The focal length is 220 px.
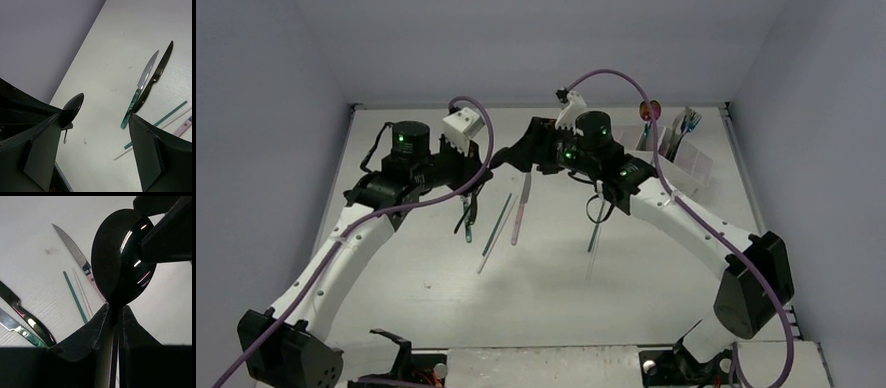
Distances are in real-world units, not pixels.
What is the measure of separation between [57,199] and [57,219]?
0.04m

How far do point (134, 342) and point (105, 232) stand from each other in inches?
2.74

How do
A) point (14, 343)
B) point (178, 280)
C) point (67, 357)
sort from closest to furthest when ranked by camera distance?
1. point (67, 357)
2. point (14, 343)
3. point (178, 280)

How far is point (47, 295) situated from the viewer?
1.309ft

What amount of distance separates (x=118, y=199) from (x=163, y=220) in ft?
1.25

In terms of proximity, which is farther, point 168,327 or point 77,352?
point 168,327

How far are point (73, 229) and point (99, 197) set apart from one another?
0.285 ft

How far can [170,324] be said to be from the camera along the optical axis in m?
0.40

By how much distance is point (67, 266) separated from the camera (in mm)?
411

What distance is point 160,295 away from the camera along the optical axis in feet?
1.33

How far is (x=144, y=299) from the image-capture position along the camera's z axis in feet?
1.32

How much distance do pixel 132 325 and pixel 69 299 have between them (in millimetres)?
301

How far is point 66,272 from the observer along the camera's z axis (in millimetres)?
409

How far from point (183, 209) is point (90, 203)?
381mm

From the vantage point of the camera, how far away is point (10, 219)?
0.43 m

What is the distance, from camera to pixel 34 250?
415mm

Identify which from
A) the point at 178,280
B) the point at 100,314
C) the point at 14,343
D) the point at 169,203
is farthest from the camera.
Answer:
the point at 178,280

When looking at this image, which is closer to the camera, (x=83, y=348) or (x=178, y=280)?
(x=83, y=348)

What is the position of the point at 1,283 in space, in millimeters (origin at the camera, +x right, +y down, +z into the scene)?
(-158, -15, 399)

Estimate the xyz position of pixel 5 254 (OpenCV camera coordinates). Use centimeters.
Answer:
(-15.7, -6.6, 41.2)

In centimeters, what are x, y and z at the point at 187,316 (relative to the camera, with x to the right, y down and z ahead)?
(17.0, 4.5, 39.9)

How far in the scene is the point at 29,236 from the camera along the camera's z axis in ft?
1.38

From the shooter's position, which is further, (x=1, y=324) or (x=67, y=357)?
(x=1, y=324)
